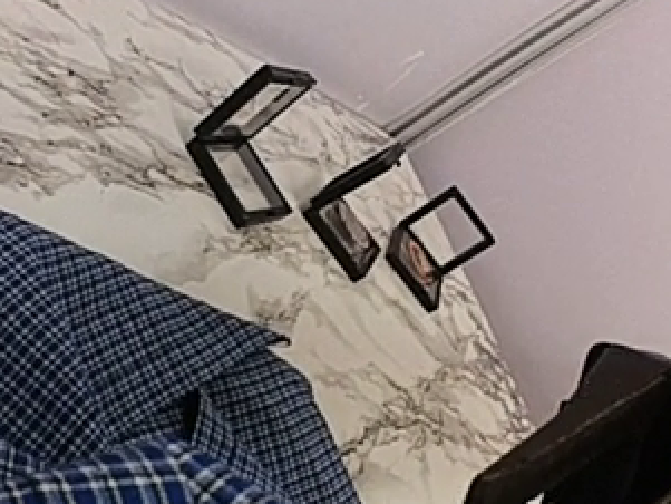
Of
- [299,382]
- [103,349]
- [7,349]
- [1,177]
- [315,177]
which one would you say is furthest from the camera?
[315,177]

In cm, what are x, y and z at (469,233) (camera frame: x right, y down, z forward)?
(16.0, -2.4, 89.4)

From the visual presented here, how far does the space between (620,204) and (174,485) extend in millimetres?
796

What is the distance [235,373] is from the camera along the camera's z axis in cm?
37.5

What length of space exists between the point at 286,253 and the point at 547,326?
0.415 meters

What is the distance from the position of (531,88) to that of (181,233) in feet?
1.955

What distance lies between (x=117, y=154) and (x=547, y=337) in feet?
1.848

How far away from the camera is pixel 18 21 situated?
1.389ft

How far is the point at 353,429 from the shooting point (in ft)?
1.549

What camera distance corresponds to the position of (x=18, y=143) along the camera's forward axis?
0.366 meters

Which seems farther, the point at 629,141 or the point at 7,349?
the point at 629,141

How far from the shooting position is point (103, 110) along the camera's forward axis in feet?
1.463

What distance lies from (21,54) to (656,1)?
2.393 feet

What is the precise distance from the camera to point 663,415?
16.2 centimetres

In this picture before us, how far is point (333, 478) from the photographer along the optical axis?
0.398 metres

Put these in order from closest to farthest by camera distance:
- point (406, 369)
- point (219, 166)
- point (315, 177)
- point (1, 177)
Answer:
point (1, 177), point (219, 166), point (406, 369), point (315, 177)

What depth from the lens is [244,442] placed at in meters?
0.371

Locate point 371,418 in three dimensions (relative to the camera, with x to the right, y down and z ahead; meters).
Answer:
(0.024, 0.112, 0.501)

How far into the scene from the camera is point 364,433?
1.573 ft

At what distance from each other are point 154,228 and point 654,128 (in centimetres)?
61.7

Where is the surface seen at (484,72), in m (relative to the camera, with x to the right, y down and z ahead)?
(0.183, -0.224, 0.906)

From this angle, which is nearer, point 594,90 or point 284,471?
point 284,471

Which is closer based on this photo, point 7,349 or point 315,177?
point 7,349
